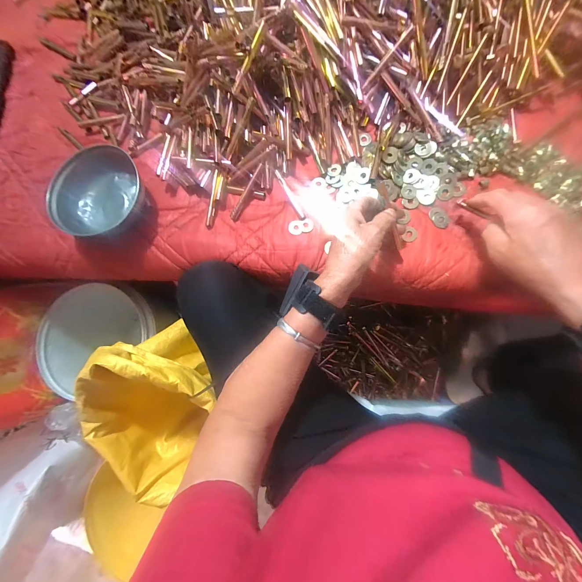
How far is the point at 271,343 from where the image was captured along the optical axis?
0.303 metres

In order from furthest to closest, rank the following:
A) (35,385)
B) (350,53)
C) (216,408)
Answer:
(35,385), (350,53), (216,408)

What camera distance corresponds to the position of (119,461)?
461 millimetres

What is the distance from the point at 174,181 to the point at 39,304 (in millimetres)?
589

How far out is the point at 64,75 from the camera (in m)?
0.481

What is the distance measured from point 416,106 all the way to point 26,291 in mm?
911

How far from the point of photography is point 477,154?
1.214 feet

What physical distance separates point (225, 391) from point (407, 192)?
36.1cm

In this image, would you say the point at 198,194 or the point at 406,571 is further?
the point at 198,194

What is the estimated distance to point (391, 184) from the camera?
14.80 inches

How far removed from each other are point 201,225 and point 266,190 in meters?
0.114

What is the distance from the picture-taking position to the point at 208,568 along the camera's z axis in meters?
0.174

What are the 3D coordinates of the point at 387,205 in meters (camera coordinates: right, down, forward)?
(0.121, -0.108, 0.336)

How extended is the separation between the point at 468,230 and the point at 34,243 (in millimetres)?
662

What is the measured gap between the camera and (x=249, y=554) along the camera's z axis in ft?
0.613

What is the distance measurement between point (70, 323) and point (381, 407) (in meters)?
0.763

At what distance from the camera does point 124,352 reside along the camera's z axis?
424 mm

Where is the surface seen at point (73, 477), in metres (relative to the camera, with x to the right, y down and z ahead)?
(-0.569, 0.489, 0.695)

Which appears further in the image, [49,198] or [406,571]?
[49,198]

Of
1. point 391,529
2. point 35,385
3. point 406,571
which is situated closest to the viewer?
point 406,571

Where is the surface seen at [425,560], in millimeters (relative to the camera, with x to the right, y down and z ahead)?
(95, 190, 187)

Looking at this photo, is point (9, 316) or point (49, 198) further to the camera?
point (9, 316)

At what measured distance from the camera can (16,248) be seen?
442 mm
